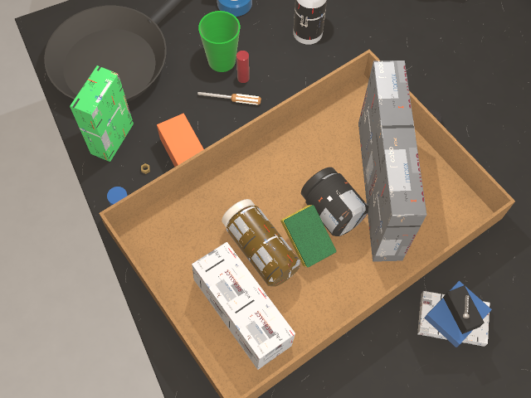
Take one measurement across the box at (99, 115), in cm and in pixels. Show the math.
True size: about 12.7 cm
Endpoints: (85, 140), (120, 83)
Size in the image = sqrt((120 - 85)^2 + (140 - 83)^2) = 67 px
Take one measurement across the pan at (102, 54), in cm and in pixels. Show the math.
True size: about 24.0 cm
Endpoints: (44, 60), (166, 49)
Size in the image = sqrt((166 - 44)^2 + (60 - 49)^2) = 122 px
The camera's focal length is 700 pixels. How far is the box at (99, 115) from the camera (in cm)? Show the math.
Distance = focal length * true size / size in the image = 700 * 12.7 / 67 = 132.7 cm
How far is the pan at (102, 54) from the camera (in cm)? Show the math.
Distance = focal length * true size / size in the image = 700 * 24.0 / 122 = 137.7 cm
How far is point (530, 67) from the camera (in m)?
1.437
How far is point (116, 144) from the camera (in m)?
1.331
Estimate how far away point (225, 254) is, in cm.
117.5
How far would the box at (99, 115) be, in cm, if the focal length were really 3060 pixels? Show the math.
Distance = focal length * true size / size in the image = 3060 * 12.7 / 67 = 580.0 cm
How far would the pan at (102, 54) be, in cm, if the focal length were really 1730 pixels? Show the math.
Distance = focal length * true size / size in the image = 1730 * 24.0 / 122 = 340.3 cm
